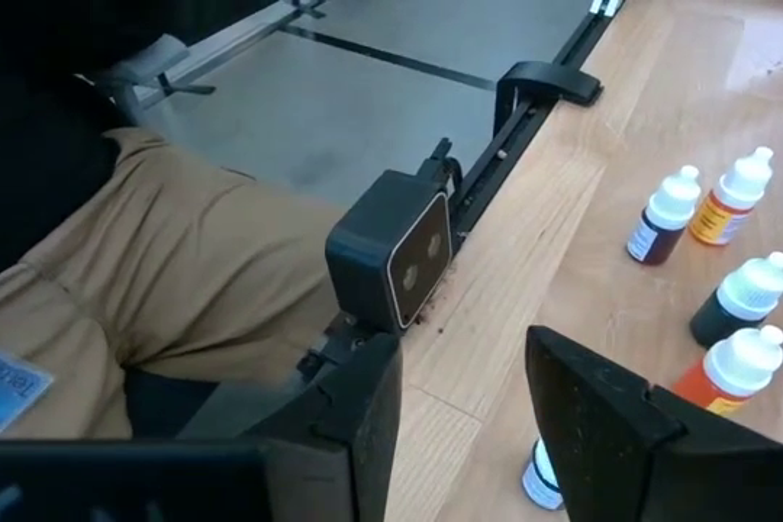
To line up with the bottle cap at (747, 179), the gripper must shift right.
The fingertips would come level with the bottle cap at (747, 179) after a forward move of 96 millimetres.
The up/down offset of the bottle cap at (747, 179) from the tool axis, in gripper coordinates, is 21 millimetres up.
